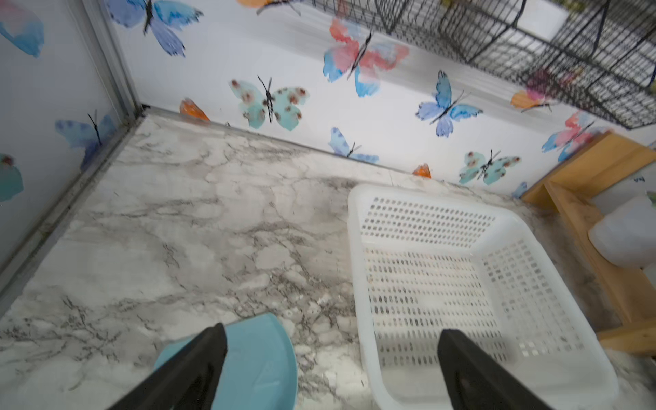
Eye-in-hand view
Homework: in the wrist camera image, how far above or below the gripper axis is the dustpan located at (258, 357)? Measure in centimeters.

down 18.4

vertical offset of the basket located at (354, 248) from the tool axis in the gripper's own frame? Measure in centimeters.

down 8.0

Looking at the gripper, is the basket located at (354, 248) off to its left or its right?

right

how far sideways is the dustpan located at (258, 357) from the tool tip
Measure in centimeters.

left 8.7

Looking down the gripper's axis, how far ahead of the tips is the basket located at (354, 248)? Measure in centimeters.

16.9

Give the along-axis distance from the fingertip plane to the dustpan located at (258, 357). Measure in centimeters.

10.8

